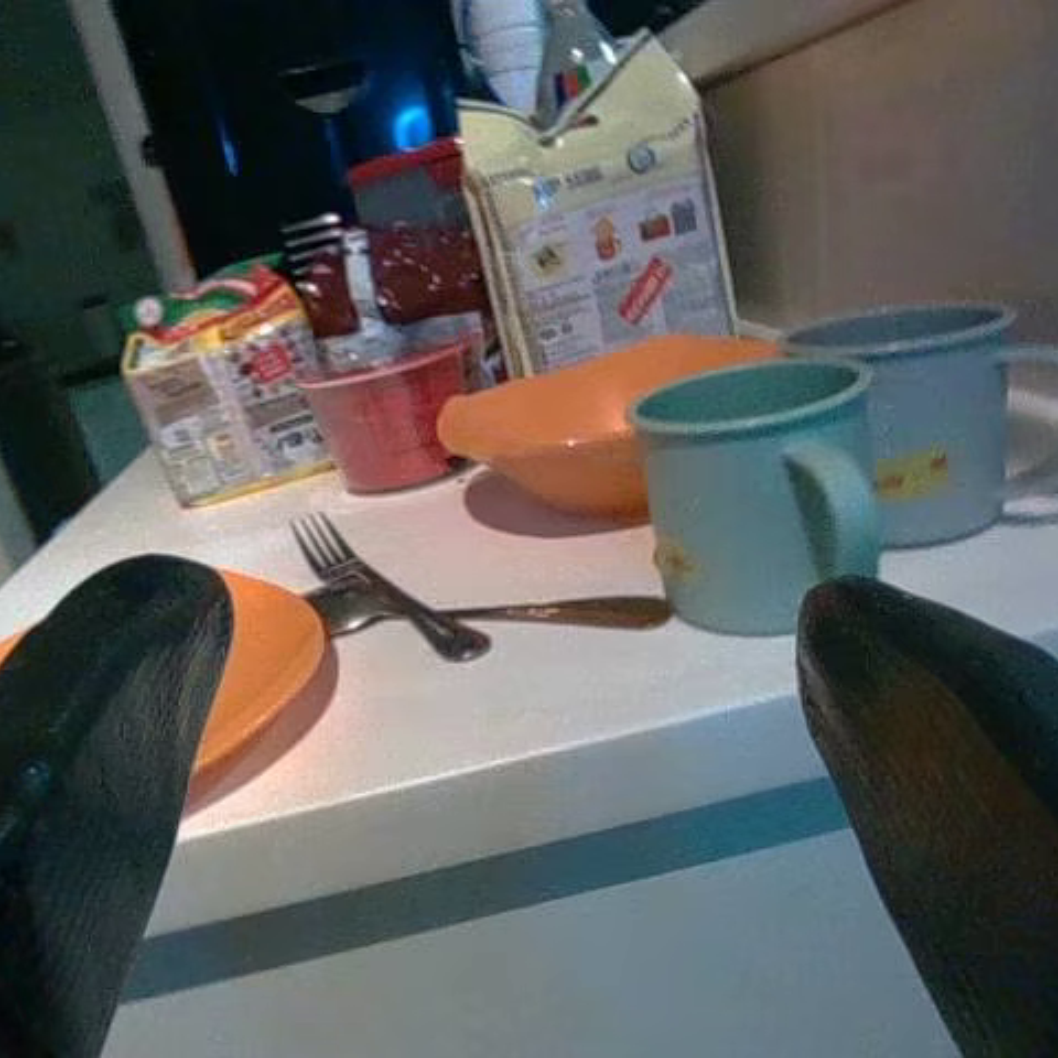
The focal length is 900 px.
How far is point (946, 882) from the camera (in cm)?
7.4
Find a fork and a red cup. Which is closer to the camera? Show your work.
Fork: pixel (320, 541), depth ~ 49.4 cm
Red cup: pixel (375, 413), depth ~ 55.6 cm
Compare the depths: 49.4 < 55.6
Closer to the camera: fork
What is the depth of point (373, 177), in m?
0.71
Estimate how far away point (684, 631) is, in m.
0.32
